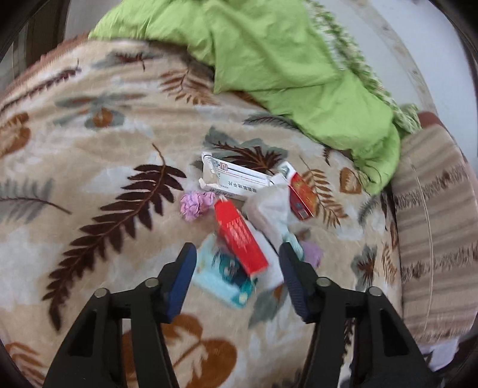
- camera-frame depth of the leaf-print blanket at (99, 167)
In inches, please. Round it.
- 6 inches
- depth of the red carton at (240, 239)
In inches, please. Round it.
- 6 inches
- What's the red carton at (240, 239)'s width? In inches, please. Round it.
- 1 inch
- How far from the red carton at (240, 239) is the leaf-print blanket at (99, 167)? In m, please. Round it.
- 0.18 metres
